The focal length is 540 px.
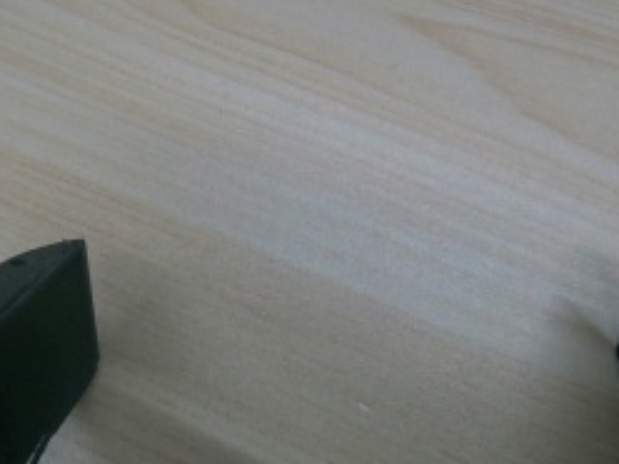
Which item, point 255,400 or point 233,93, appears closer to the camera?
point 255,400

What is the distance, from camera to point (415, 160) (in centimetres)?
11.4

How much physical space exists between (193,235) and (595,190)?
0.082 meters

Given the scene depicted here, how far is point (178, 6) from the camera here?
0.131 metres

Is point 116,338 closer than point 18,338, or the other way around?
point 18,338

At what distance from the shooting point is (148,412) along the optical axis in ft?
0.306

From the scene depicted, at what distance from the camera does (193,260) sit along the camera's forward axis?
105mm

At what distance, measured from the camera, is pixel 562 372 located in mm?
96

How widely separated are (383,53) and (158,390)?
87 millimetres

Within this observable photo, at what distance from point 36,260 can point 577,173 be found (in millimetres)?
102

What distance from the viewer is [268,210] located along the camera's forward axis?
10.9 cm

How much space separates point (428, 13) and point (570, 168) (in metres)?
0.050

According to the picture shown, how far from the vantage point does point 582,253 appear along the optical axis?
0.346ft

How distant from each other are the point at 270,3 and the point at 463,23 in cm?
4.7

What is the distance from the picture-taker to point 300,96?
0.395ft

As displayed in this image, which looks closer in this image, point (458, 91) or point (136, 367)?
point (136, 367)

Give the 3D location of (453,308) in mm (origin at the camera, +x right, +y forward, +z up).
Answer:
(27, 101, -14)

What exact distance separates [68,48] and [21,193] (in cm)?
3.9

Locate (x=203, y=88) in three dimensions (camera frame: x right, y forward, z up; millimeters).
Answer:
(-24, 121, 32)

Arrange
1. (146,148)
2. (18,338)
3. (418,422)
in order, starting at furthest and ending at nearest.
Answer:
(146,148) > (418,422) > (18,338)

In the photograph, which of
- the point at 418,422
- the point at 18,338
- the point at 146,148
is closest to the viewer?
the point at 18,338

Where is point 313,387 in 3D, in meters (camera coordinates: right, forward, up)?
(0.001, 0.095, -0.027)

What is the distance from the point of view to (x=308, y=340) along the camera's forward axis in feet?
0.323
